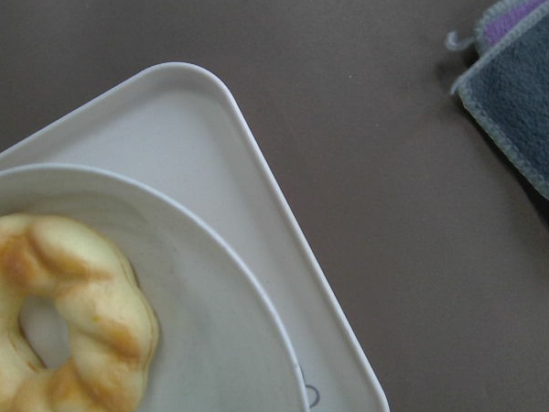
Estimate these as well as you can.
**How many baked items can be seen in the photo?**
There is one baked item in the photo.

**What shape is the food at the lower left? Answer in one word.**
Ring

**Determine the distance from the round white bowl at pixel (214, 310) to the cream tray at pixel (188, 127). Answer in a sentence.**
In the real scene, the round white bowl at pixel (214, 310) and the cream tray at pixel (188, 127) are separated by 3.9 in, point to point.

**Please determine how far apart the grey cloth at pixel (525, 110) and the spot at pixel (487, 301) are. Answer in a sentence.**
The estimated distance from the spot at pixel (487, 301) to the grey cloth at pixel (525, 110) is 3.6 in.

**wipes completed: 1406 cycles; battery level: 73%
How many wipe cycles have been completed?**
1406 wipe cycles have been completed.

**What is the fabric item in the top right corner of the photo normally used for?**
A cloth like that is normally used for wiping and cleaning surfaces.

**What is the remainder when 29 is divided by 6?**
The remainder is 5.

